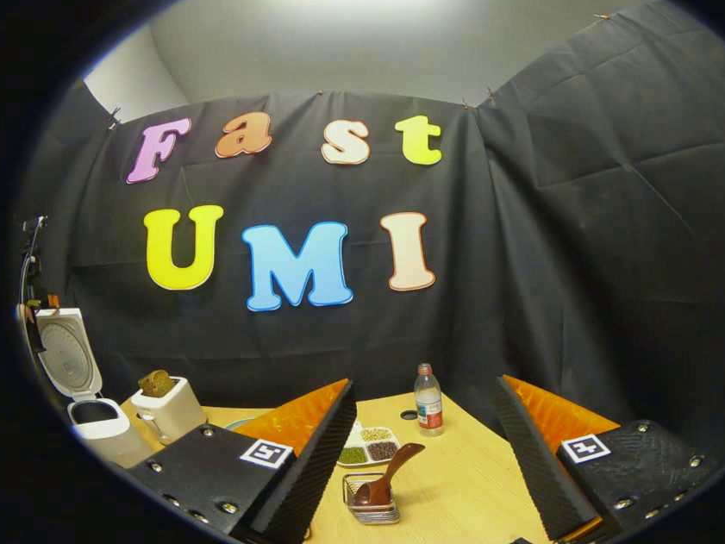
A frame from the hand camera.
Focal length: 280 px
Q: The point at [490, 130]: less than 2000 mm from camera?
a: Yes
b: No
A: a: Yes
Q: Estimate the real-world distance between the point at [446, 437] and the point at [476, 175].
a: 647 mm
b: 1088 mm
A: b: 1088 mm
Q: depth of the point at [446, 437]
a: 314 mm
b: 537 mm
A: b: 537 mm
